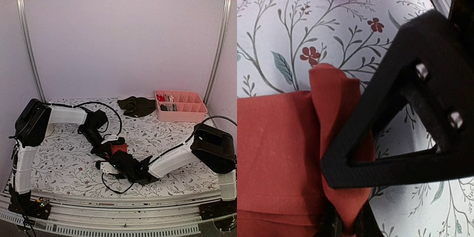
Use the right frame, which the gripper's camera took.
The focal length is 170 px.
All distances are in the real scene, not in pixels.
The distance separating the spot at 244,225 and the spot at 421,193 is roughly 137 mm.
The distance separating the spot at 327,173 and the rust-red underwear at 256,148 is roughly 44 mm.
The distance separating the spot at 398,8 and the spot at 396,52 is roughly 147 mm.
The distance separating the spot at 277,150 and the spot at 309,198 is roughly 33 mm.
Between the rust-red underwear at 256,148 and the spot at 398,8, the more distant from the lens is the spot at 398,8.
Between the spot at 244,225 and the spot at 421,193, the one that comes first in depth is the spot at 244,225.
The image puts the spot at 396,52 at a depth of 61 mm.
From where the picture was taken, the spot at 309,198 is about 87 mm away.
